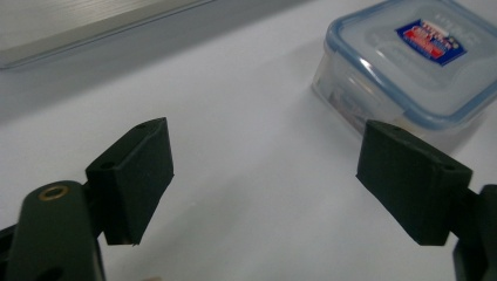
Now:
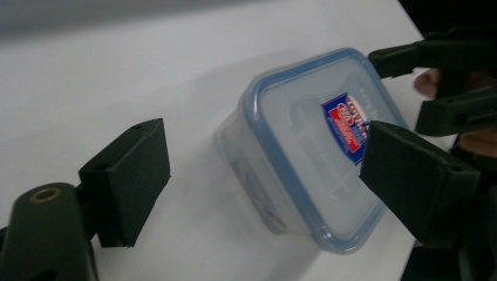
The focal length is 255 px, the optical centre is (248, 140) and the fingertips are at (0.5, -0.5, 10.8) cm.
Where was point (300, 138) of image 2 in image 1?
[380, 52]
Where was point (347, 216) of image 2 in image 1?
[442, 101]
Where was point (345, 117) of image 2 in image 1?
[421, 35]
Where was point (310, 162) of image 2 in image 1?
[392, 66]
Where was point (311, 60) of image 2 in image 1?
[377, 4]
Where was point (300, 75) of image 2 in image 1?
[371, 15]
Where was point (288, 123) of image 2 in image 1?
[367, 44]
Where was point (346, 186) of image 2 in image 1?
[436, 81]
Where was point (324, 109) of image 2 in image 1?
[398, 32]
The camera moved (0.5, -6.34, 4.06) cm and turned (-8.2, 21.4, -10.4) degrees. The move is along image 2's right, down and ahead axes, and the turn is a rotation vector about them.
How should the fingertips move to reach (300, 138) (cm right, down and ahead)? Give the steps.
Match in image 1: (380, 52)
Lens distortion: small
Without the rotation = (380, 52) rotated by (8.2, -21.4, 10.4) degrees = (294, 38)
Parallax in y = 38 - 138 = -100 px
Pixels from centre = 38 - 140 = -102 px
Depth = (focal length × move down - pixels from centre × move ahead) / parallax = (255 × (-6.34) - (-102) × 4.06) / (-100) = (-1616.7 - (-414.12)) / (-100) = -1202.58 / (-100) = 12.0 cm
Right of the camera = (x - centre x) × depth / focal length = (300 - 248) × 12.0 / 255 = 2.4 cm
Down from the camera = (y - centre y) × depth / focal length = (138 - 140) × 12.0 / 255 = -0.1 cm
From the fingertips = (right, down, depth) - fingertips = (2.4, -0.1, 12.0) - (0.5, -0.5, 10.8) = (1.9, 0.4, 1.2) cm
If I closed now, would that point be between the fingertips? maybe
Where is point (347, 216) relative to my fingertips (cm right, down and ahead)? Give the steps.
Match in image 1: (442, 101)
Lens distortion: small
Without the rotation = (442, 101) rotated by (8.2, -21.4, 10.4) degrees = (329, 96)
Parallax in y = 96 - 216 = -120 px
Pixels from centre = 96 - 140 = -44 px
Depth = (focal length × move down - pixels from centre × move ahead) / parallax = (255 × (-6.34) - (-44) × 4.06) / (-120) = (-1616.7 - (-178.64)) / (-120) = -1438.06 / (-120) = 12.0 cm
Right of the camera = (x - centre x) × depth / focal length = (347 - 248) × 12.0 / 255 = 4.7 cm
Down from the camera = (y - centre y) × depth / focal length = (216 - 140) × 12.0 / 255 = 3.6 cm
From the fingertips = (right, down, depth) - fingertips = (4.7, 3.6, 12.0) - (0.5, -0.5, 10.8) = (4.2, 4.1, 1.2) cm
If I closed now, would that point be between the fingertips? no
